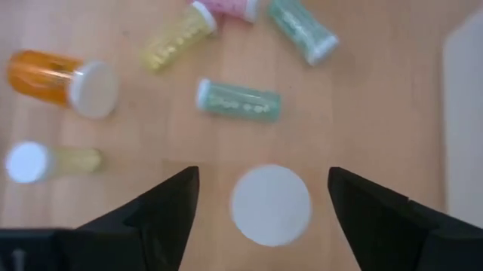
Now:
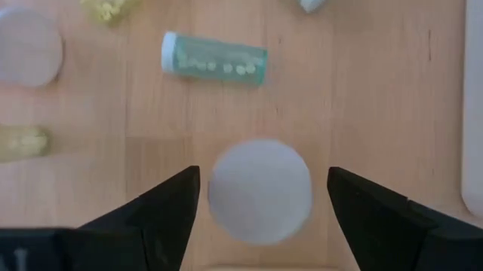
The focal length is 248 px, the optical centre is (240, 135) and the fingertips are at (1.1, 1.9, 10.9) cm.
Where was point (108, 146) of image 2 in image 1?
[148, 167]
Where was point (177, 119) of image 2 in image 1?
[206, 147]
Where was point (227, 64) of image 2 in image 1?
[247, 104]
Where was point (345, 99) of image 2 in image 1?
[341, 134]
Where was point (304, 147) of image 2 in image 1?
[306, 173]
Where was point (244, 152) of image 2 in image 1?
[258, 174]
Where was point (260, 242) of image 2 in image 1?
[268, 245]
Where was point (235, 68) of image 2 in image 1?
[254, 108]
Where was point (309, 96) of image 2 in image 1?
[312, 131]
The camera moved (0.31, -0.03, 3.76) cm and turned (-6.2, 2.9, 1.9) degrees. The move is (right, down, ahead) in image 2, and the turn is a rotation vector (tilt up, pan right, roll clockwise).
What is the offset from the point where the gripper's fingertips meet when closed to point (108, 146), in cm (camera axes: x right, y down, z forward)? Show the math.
Same point in image 1: (148, 167)
Lens distortion: small
Corrected for the turn = (148, 167) rotated by (6.2, -2.9, -1.9) degrees = (135, 144)
Parallax in x = 135 - 108 = 27 px
Pixels from centre = 135 - 240 = -105 px
Depth = (focal length × move right - pixels from centre × move ahead) / parallax = (248 × 0.31 - (-105) × 3.76) / 27 = (76.88 - (-394.8)) / 27 = 471.68 / 27 = 17.5 cm
Right of the camera = (x - centre x) × depth / focal length = (108 - 240) × 17.5 / 248 = -9.3 cm
Down from the camera = (y - centre y) × depth / focal length = (146 - 135) × 17.5 / 248 = 0.8 cm
Offset = (right, down, depth) - fingertips = (-9.3, 0.8, 17.5) - (1.1, 1.9, 10.9) = (-10.4, -1.1, 6.6) cm
Between the fingers? no
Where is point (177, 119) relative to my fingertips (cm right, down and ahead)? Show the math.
Same point in image 1: (206, 147)
Lens distortion: small
Corrected for the turn = (206, 147) rotated by (6.2, -2.9, -1.9) degrees = (193, 121)
Parallax in x = 193 - 177 = 16 px
Pixels from centre = 193 - 240 = -47 px
Depth = (focal length × move right - pixels from centre × move ahead) / parallax = (248 × 0.31 - (-47) × 3.76) / 16 = (76.88 - (-176.72)) / 16 = 253.6 / 16 = 15.8 cm
Right of the camera = (x - centre x) × depth / focal length = (177 - 240) × 15.8 / 248 = -4.0 cm
Down from the camera = (y - centre y) × depth / focal length = (119 - 135) × 15.8 / 248 = -1.0 cm
Offset = (right, down, depth) - fingertips = (-4.0, -1.0, 15.8) - (1.1, 1.9, 10.9) = (-5.1, -2.9, 4.9) cm
Between the fingers? no
